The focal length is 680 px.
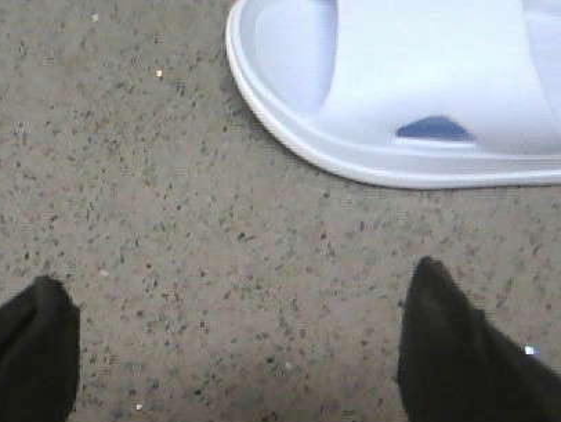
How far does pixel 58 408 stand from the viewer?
0.104 m

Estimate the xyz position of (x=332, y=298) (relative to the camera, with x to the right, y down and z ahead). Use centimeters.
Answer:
(2.0, 3.4, 26.6)

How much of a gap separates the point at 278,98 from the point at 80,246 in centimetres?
10.1

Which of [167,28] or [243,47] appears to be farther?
[167,28]

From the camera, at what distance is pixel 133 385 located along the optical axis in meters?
0.247

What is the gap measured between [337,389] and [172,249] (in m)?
0.084

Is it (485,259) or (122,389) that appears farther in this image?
(485,259)

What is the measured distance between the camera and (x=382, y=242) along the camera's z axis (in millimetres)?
279

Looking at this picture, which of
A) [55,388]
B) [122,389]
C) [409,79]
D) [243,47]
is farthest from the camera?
[243,47]

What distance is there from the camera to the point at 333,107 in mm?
273

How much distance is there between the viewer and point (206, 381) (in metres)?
0.249

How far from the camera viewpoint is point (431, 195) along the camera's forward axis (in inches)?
11.44

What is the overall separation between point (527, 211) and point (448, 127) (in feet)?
0.170

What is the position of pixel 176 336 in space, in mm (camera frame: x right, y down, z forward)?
(-39, 47, 256)

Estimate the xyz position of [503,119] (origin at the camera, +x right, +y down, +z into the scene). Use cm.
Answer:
(8.5, -3.5, 26.1)

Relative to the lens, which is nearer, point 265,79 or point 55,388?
point 55,388

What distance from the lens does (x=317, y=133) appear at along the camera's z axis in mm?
276

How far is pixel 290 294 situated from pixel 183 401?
0.057 m

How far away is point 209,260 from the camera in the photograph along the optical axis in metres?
0.271

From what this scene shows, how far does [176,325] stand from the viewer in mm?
258

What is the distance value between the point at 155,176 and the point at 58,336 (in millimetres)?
191

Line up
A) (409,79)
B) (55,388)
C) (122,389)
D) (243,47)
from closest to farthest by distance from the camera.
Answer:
(55,388), (122,389), (409,79), (243,47)

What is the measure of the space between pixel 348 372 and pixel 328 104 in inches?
4.11
